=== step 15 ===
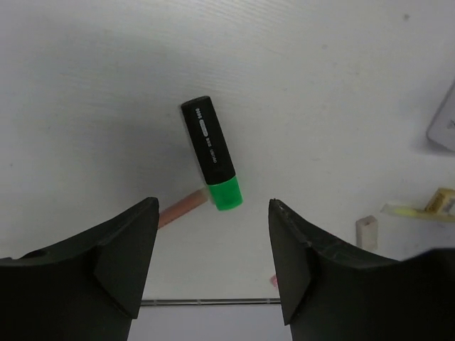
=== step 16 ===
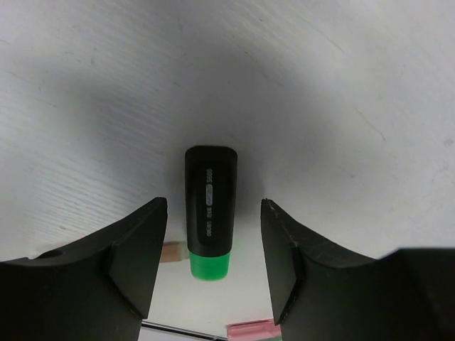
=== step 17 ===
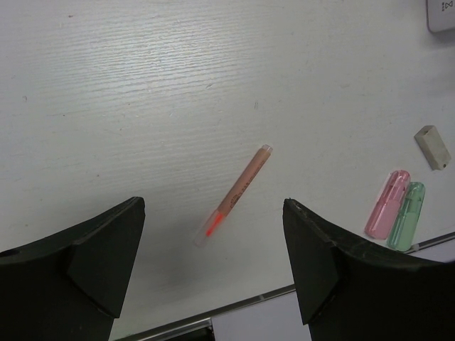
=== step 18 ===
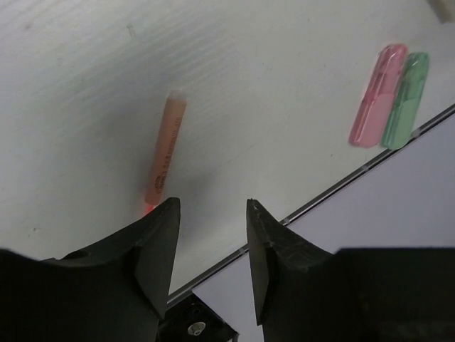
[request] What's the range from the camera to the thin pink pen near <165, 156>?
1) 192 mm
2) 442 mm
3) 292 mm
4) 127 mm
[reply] 1) 192 mm
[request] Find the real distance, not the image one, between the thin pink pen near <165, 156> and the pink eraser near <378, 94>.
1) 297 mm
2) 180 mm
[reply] 2) 180 mm
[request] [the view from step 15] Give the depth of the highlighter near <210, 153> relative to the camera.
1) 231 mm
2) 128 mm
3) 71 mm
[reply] 1) 231 mm
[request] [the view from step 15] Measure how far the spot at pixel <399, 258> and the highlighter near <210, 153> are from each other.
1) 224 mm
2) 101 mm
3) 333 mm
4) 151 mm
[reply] 3) 333 mm
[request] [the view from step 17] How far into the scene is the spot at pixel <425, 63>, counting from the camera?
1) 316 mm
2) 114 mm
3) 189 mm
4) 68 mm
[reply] 1) 316 mm
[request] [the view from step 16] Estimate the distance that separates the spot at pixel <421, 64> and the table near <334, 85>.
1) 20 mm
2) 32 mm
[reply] 2) 32 mm
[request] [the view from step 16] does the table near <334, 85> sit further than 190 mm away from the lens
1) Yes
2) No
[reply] 2) No
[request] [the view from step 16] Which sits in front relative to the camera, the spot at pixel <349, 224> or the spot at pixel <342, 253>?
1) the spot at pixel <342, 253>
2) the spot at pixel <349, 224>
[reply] 1) the spot at pixel <342, 253>
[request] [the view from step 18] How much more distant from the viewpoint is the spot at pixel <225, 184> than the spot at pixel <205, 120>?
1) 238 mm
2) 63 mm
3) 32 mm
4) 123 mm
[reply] 3) 32 mm
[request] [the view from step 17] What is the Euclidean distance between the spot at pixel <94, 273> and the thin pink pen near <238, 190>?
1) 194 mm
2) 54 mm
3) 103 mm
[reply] 1) 194 mm
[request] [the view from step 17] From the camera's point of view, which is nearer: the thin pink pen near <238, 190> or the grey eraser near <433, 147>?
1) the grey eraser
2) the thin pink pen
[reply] 2) the thin pink pen
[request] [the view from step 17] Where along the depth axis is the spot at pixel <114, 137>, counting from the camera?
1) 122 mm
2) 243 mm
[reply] 2) 243 mm
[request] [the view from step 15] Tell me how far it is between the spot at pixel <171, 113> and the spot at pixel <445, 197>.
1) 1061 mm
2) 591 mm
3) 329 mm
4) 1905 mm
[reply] 3) 329 mm
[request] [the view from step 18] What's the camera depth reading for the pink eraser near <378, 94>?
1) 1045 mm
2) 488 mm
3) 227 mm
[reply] 3) 227 mm
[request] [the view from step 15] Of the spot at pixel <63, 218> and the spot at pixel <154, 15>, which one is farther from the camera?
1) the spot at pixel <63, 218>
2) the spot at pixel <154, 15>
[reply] 1) the spot at pixel <63, 218>
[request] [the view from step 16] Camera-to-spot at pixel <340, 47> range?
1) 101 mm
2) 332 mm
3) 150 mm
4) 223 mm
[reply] 1) 101 mm
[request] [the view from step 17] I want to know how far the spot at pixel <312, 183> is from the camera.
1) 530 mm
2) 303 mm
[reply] 2) 303 mm
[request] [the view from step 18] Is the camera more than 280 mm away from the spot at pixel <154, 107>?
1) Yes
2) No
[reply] 2) No
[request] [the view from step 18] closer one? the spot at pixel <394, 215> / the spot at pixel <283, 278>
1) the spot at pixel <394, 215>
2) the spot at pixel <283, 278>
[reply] 2) the spot at pixel <283, 278>
